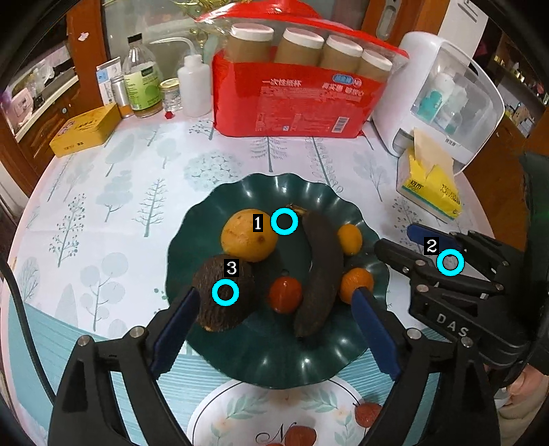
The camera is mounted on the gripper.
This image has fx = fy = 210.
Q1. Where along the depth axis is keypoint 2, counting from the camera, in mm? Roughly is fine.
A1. 268

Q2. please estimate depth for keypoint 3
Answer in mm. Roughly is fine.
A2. 159

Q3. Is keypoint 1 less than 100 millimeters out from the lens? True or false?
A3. False

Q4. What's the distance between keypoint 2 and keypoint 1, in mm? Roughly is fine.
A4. 301

